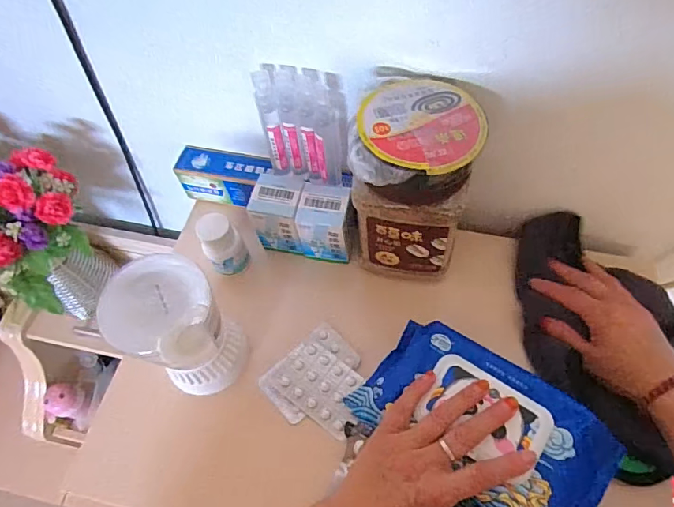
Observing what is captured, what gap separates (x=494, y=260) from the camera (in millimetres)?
462

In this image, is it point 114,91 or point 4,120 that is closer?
point 114,91

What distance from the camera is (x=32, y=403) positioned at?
757mm

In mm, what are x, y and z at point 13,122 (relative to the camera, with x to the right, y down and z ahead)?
(-347, -140, 531)

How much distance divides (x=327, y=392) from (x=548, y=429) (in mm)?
184

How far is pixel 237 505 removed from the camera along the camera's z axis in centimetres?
46.4

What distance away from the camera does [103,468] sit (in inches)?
16.14

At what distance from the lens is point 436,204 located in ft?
1.18

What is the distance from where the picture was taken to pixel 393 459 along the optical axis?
1.103ft

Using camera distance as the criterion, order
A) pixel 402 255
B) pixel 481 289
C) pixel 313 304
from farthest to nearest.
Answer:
pixel 313 304
pixel 481 289
pixel 402 255

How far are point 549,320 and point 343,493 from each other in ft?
0.75

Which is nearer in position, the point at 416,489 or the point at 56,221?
the point at 416,489

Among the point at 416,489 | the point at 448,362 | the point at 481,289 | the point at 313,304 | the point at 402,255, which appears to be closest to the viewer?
the point at 416,489

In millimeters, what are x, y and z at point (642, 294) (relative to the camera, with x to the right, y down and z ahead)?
(287, 39, 423)

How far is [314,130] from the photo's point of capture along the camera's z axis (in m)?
0.41

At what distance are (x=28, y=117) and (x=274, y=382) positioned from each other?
385 mm

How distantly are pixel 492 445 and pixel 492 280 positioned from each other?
17.6 cm

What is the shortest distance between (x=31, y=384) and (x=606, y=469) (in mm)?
785

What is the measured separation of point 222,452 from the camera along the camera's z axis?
468 millimetres

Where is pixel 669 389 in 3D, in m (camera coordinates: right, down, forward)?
(0.251, 0.102, 0.334)

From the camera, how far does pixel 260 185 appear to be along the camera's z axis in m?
0.44

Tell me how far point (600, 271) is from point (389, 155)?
0.25 m

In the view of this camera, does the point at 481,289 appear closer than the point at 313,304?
Yes
